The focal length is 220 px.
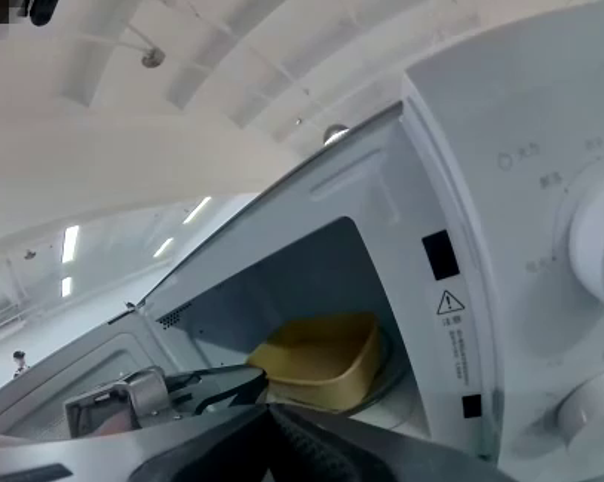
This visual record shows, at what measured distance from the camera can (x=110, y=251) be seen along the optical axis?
4.084m

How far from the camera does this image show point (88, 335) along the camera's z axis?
6.87 inches

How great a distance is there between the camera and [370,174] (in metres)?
0.104

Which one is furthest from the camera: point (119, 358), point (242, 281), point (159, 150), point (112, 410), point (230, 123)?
point (230, 123)

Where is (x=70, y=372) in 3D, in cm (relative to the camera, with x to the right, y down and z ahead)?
(-25.5, 13.2, 14.0)

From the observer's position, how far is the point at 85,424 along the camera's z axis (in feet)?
0.290

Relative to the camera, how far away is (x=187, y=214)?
17.098 ft

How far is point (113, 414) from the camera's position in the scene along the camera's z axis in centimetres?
10.1

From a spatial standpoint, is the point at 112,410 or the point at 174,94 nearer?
the point at 112,410

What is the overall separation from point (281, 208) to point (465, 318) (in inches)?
4.44

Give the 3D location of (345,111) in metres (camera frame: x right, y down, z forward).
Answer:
(1.102, -3.222, 5.488)

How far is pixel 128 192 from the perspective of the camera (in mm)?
2099

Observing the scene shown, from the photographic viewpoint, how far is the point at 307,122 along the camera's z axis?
5401 mm

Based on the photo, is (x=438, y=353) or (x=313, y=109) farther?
(x=313, y=109)

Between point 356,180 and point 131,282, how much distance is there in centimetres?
726.7

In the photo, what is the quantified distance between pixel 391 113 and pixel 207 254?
0.476ft

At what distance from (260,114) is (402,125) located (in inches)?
203.86
